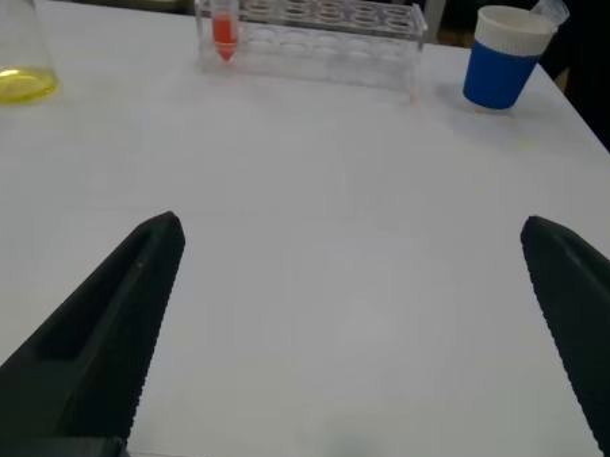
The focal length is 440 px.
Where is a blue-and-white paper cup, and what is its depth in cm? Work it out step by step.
Location: (514, 35)
Edges: (472, 52), (534, 64)
Apparent size = sqrt((534 - 472)**2 + (64 - 52)**2) = 63 px
Actual size ~ 6.2 cm
Distance = focal length * actual size / apparent size = 440 * 6.2 / 63 = 43.3 cm
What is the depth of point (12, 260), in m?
0.279
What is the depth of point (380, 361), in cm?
25.1
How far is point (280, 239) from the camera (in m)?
0.315
